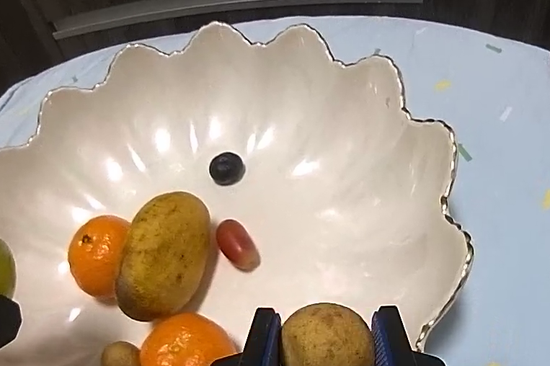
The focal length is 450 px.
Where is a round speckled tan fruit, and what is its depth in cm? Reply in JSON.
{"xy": [328, 349], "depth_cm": 10.3}
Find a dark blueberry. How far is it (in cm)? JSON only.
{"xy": [228, 167], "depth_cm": 27.2}
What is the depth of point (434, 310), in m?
0.163
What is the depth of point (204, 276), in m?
0.242
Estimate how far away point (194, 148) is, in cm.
29.0
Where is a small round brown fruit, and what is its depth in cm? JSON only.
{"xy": [120, 362], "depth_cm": 19.5}
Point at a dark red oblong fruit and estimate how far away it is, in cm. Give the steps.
Pixel: (236, 246)
Edges: (220, 222), (253, 268)
Span in the image = sqrt((253 - 220)^2 + (268 - 222)^2) = 57 px
True span ≈ 3.1 cm
Distance from the camera = focal length * true span / span in the image = 450 * 3.1 / 57 = 24.5 cm
